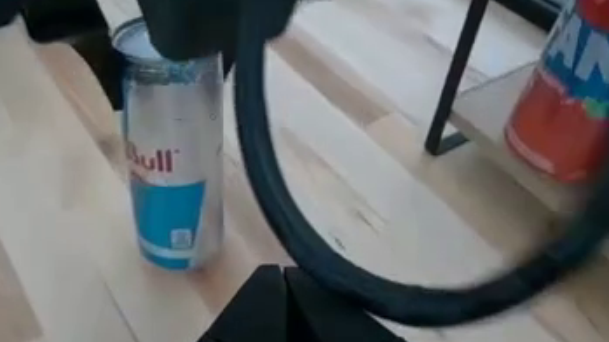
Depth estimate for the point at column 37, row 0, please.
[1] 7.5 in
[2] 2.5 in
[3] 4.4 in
1
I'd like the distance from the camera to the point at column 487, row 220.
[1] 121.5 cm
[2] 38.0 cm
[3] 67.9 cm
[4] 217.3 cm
2
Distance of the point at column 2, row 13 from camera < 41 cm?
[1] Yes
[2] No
1
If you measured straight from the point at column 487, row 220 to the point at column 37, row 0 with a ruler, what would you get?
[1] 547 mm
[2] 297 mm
2
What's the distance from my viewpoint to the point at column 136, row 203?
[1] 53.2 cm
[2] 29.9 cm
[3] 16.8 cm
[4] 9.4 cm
2
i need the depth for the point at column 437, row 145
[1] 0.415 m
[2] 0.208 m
1
